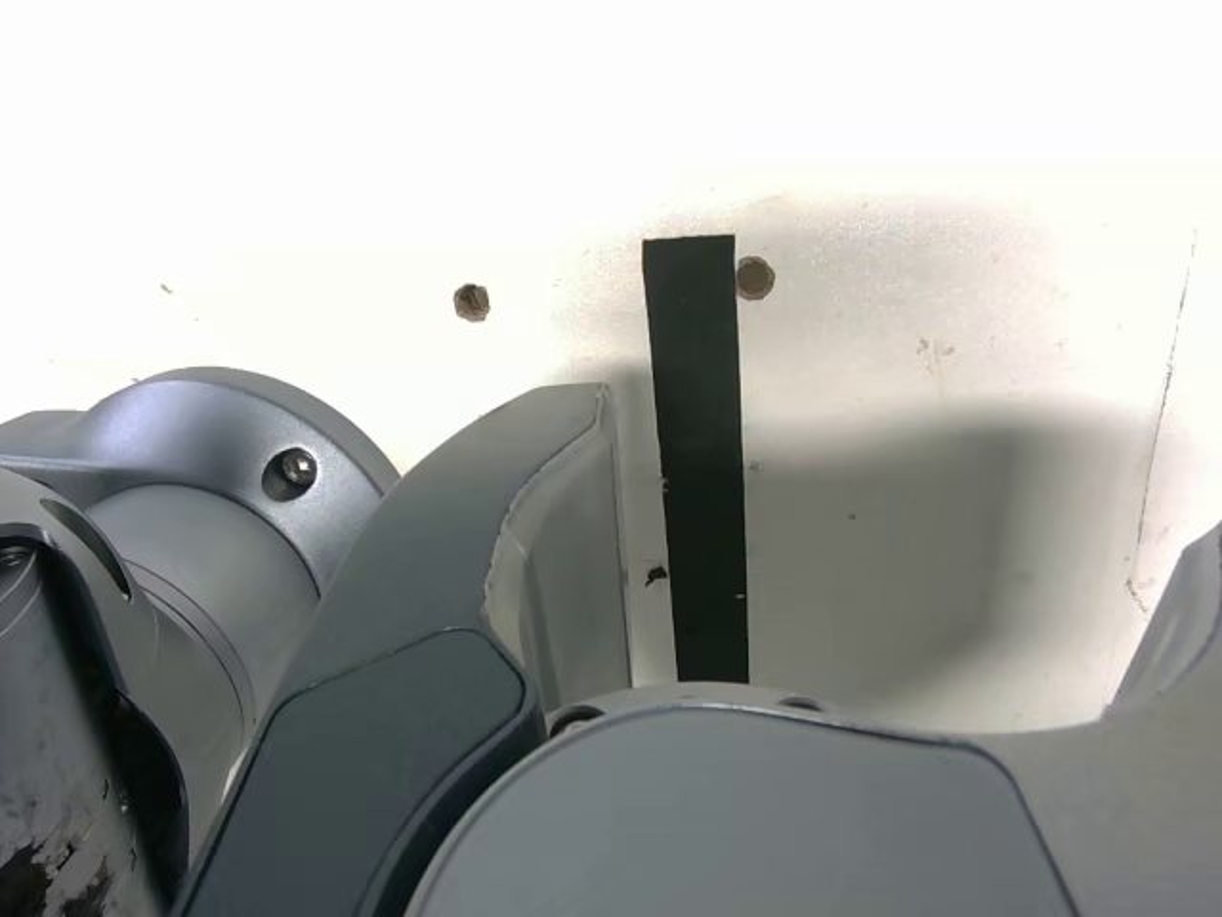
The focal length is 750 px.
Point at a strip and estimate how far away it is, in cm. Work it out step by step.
Position in the image: (697, 461)
Opposite edges: (661, 462), (741, 458)
Size in pixels = √((741 − 661)² + (462 − 458)²) = 80 px
Physical size ≈ 1.9 cm
Depth = focal length × physical size / size in pixels = 750 × 1.9 / 80 = 17.8 cm
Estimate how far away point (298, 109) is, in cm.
16.1
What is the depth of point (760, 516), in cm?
18.6
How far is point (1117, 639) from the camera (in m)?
0.187
